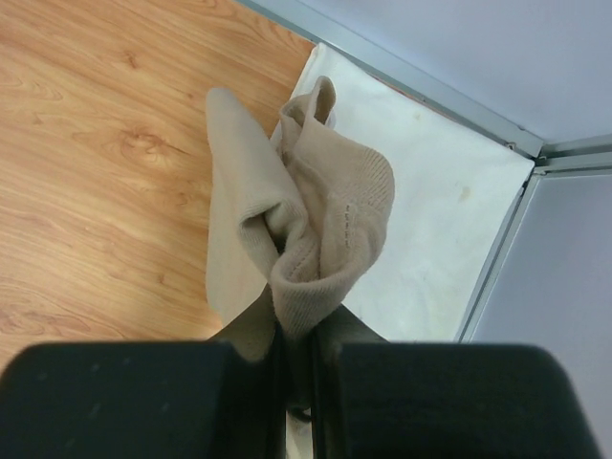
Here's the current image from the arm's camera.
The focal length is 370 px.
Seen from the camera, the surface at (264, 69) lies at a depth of 13.6 inches.
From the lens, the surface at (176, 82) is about 13.0 inches away.
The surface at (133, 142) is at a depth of 12.9 inches.
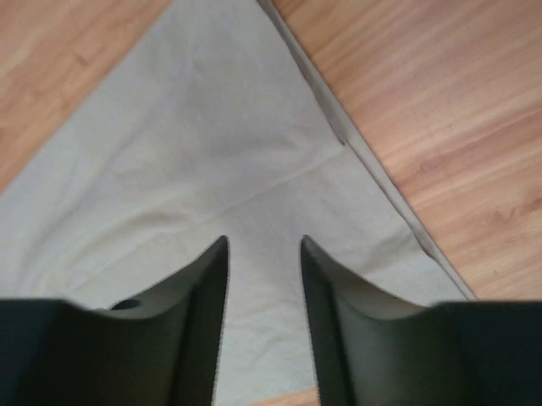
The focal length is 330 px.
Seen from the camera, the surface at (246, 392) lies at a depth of 14.0 inches.
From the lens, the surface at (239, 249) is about 10.5 inches away.
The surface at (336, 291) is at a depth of 3.4 inches.
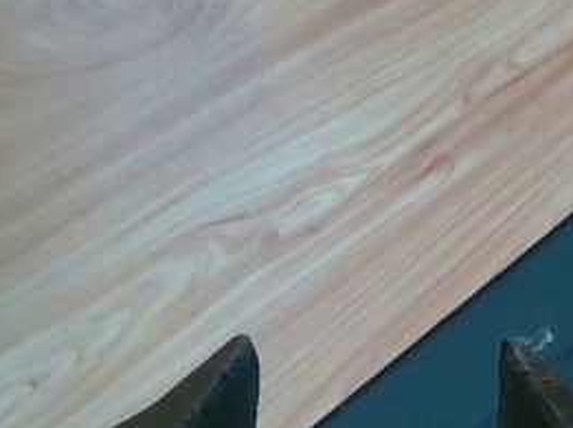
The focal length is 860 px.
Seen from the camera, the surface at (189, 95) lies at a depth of 10.6 inches.
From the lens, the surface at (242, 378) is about 5.1 inches away.
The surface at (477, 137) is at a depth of 12.8 inches.
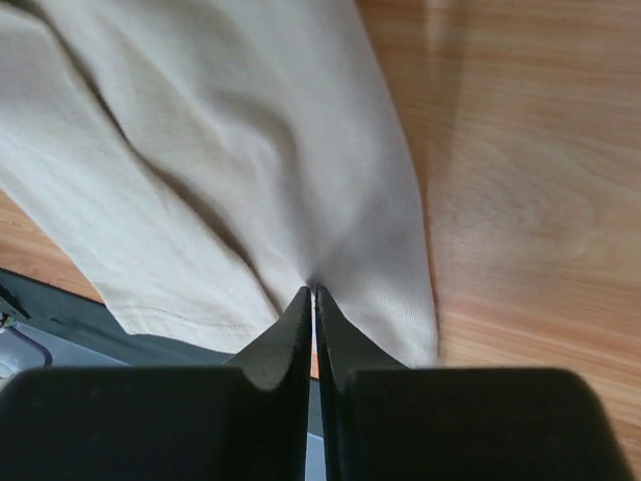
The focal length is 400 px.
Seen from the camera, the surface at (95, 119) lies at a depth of 5.4 inches.
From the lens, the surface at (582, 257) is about 4.4 inches away.
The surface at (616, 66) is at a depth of 3.0 inches.
